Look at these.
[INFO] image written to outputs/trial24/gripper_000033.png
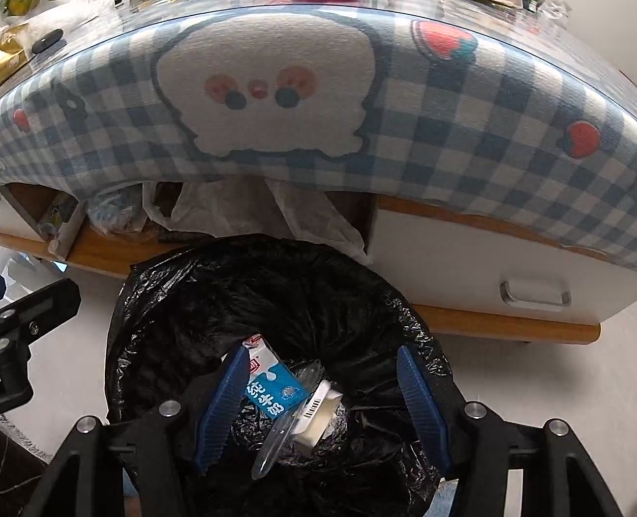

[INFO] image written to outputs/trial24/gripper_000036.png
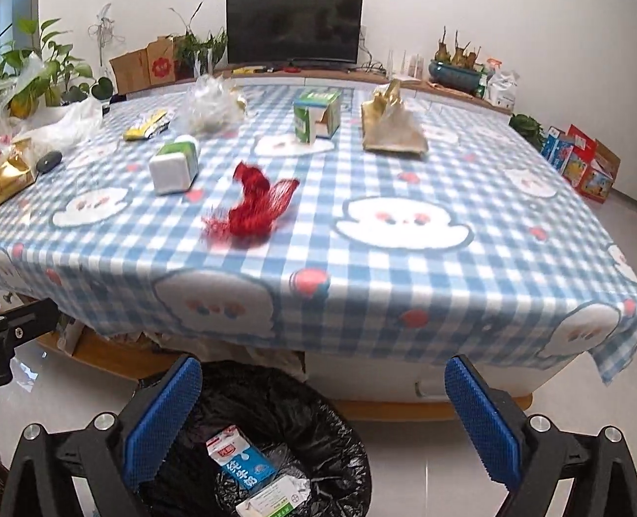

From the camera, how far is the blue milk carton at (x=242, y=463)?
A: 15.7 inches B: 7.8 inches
A
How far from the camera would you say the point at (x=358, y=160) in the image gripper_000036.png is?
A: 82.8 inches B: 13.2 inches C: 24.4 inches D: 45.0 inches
B
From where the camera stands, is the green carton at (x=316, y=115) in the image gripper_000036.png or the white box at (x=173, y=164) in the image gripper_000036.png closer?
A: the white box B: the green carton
A
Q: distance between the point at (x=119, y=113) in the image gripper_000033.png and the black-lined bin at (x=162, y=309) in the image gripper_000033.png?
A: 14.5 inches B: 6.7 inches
B
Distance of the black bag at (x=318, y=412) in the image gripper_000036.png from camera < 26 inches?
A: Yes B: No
A
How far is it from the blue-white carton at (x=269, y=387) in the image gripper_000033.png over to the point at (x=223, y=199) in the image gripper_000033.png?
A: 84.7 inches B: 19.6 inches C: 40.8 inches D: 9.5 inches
D
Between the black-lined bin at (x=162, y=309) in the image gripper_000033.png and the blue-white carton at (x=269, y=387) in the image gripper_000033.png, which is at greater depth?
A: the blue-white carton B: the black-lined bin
A
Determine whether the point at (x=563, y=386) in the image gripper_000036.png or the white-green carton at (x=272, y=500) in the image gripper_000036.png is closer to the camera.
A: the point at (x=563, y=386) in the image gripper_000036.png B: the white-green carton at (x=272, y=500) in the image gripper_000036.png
B
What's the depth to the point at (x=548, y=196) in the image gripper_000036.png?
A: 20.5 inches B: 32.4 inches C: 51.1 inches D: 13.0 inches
D
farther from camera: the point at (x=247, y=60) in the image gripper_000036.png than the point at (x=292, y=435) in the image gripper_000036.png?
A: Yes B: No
A
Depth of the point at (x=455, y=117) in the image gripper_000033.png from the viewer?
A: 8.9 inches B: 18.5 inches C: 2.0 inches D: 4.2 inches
D
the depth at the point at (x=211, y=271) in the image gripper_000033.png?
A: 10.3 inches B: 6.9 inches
A
